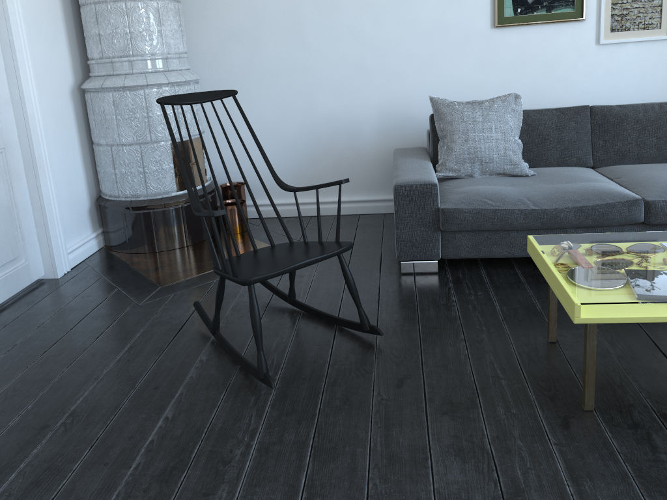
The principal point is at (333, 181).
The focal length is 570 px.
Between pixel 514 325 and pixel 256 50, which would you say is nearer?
pixel 514 325

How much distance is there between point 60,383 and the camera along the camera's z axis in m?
2.15

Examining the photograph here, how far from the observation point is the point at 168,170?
351 cm

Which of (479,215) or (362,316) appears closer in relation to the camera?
(362,316)

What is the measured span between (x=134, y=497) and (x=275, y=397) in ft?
1.79

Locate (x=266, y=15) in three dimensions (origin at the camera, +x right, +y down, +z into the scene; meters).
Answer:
(-0.45, -1.11, 3.83)

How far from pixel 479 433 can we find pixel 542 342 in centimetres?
62

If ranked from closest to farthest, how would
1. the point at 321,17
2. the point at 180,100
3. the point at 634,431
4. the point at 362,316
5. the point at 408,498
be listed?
the point at 408,498
the point at 634,431
the point at 362,316
the point at 180,100
the point at 321,17

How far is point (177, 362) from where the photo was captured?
2.25 meters

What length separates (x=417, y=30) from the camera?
3.76 m

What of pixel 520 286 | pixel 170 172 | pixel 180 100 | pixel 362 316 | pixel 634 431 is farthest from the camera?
pixel 170 172

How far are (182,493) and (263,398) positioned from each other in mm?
453

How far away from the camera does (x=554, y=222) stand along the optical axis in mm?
2755

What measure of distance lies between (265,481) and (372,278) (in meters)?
1.44

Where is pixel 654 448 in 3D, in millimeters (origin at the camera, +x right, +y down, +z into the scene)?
(896, 747, 1601)

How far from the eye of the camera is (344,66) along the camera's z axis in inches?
152

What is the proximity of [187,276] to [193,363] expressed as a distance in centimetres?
95

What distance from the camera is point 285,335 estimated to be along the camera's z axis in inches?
94.2

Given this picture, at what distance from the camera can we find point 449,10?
3707mm

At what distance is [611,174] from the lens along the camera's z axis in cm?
322

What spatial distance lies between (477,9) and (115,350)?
289 cm

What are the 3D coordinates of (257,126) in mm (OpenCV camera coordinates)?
(-531, -385, 4013)

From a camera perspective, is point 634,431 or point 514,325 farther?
point 514,325
